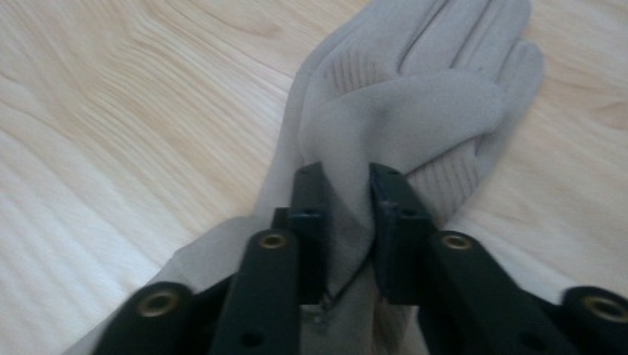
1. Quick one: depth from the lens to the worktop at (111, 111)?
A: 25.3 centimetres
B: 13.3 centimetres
B
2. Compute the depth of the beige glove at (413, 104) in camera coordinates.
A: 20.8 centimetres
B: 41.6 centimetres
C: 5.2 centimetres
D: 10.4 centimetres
D
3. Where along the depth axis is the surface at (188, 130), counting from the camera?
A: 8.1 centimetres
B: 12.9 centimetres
B
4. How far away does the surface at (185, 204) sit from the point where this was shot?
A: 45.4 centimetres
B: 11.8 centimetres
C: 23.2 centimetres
B
